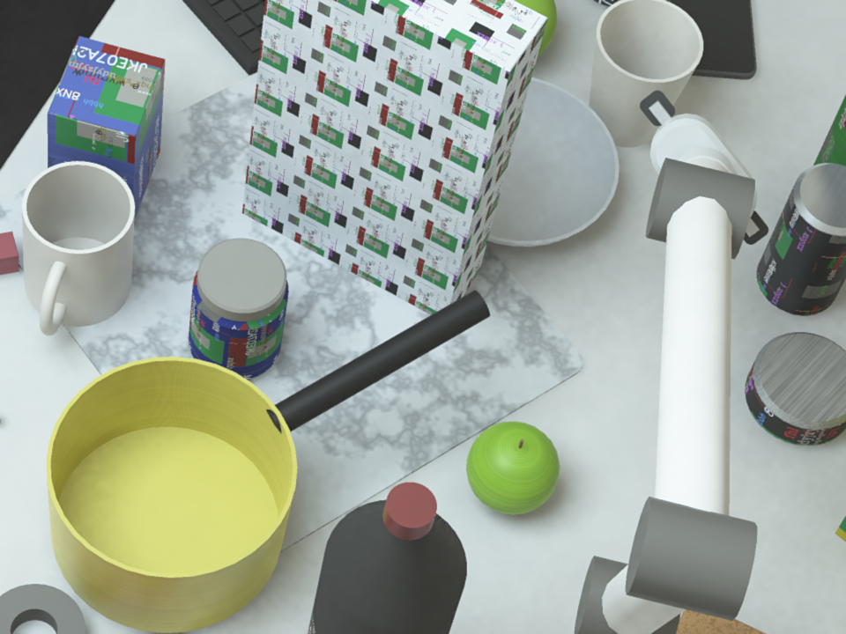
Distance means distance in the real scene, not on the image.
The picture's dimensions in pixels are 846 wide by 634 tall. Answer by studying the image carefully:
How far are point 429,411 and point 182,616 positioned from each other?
0.259m

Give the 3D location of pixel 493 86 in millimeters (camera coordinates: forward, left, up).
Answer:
(1571, -47, 152)

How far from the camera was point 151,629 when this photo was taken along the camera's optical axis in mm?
1648

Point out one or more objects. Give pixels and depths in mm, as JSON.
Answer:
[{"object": "box", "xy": [389, 133], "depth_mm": 1668}, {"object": "mug", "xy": [77, 222], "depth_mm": 1793}]

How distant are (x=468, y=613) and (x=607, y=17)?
494 millimetres

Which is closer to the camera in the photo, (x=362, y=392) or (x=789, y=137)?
(x=362, y=392)

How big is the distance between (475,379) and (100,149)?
0.328 meters

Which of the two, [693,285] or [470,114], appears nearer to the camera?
[693,285]

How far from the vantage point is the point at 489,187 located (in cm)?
169.8

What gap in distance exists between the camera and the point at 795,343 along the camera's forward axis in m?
1.808

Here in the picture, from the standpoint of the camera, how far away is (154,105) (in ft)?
5.818

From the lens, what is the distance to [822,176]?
1.785 meters

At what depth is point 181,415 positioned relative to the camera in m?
1.720

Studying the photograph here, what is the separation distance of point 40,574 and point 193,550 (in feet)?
0.355

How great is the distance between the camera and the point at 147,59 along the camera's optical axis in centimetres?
176.2

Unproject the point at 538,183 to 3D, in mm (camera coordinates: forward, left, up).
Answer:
(1891, -92, 106)

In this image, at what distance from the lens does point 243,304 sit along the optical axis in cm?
168.6

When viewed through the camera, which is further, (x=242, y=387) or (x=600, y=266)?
(x=600, y=266)
